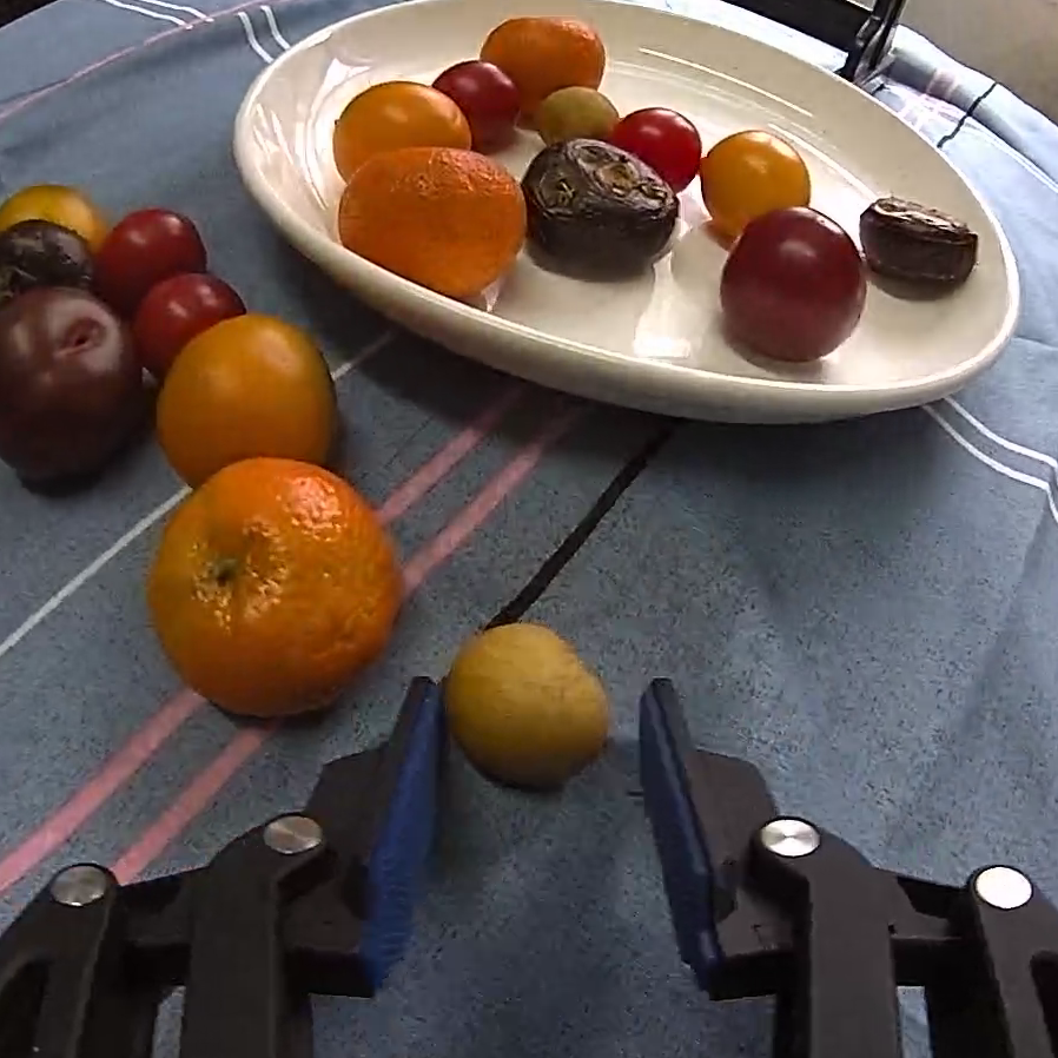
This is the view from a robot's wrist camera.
Prompt: With sorted(objs, key=lambda o: o.x), would the mandarin near <276, 588> appear after or before a detection at the image's centre column?
Response: Before.

Prompt: Which way, left or right in the camera's view, would the small yellow fruit near <529, 706> move if kicked on the side turned toward the mandarin near <276, 588>?
Response: Right.

